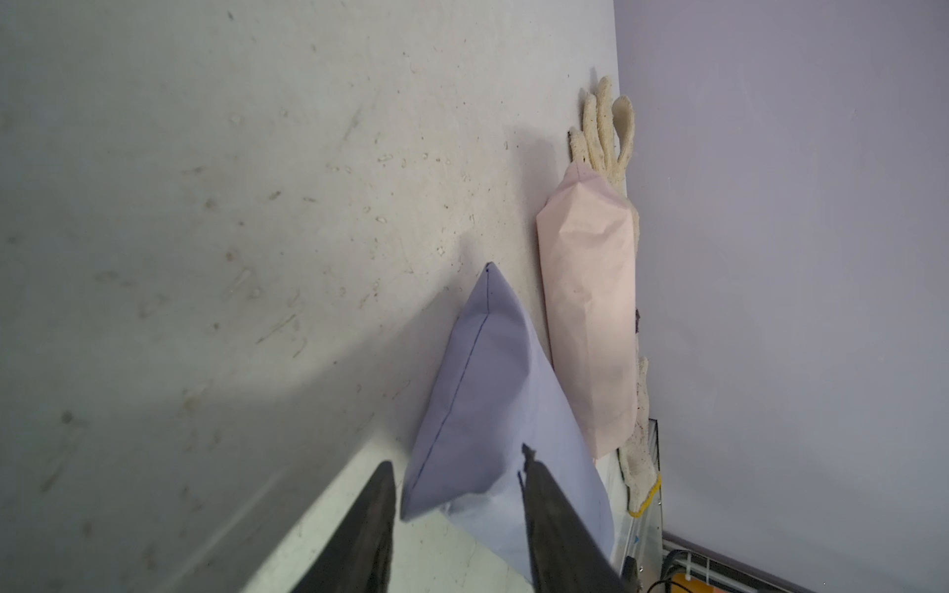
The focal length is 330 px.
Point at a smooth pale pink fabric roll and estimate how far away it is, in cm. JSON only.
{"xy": [584, 219], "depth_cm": 16.2}
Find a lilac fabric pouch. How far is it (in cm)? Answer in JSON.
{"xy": [469, 488], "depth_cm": 9.7}
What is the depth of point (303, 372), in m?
0.09
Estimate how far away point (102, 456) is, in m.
0.06
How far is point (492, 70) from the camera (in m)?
0.16
